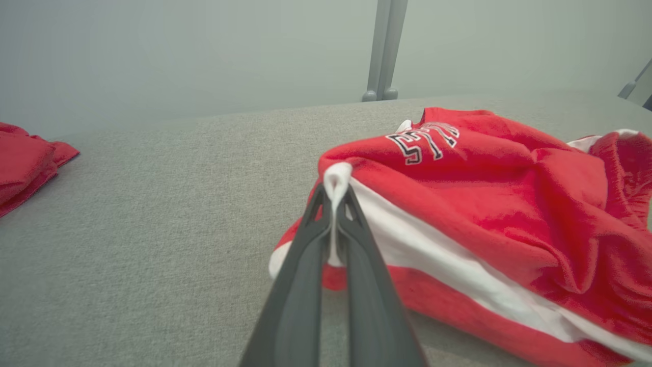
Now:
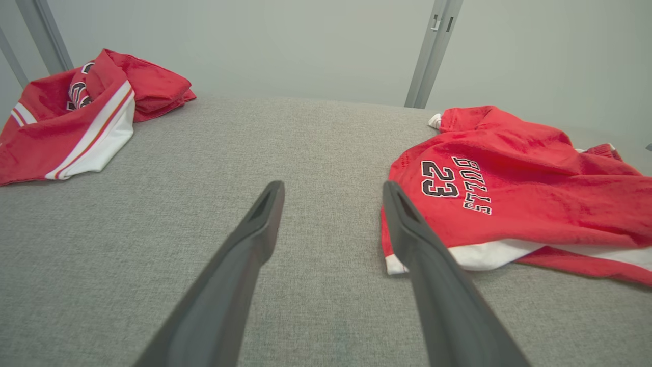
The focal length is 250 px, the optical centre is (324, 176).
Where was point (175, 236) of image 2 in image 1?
out of view
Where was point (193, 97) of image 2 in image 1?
[74, 153]
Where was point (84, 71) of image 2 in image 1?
out of view
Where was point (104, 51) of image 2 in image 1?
out of view
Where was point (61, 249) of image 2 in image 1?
out of view
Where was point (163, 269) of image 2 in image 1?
out of view
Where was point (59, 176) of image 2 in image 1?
out of view
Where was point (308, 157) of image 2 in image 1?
[225, 248]
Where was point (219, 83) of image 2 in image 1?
[140, 98]
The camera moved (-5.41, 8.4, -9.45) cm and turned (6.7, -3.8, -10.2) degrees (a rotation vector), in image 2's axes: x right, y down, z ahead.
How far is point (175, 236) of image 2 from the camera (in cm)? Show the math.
Match in image 1: out of view, so can't triangulate
Estimated depth ~ 19.0 cm
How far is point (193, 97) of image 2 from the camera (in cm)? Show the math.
Match in image 1: (74, 153)
Lens distortion: too large to triangulate
Estimated depth ~ 38.8 cm
